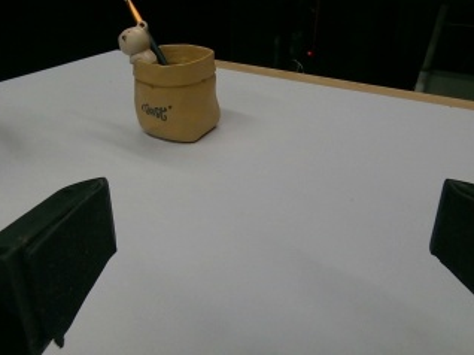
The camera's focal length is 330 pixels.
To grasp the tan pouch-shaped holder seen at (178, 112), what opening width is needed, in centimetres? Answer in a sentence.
The physical width of the tan pouch-shaped holder seen at (178, 112) comes out to 7 cm.
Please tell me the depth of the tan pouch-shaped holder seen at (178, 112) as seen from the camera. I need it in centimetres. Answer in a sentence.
The z-distance from the camera to the tan pouch-shaped holder seen at (178, 112) is 30 cm.
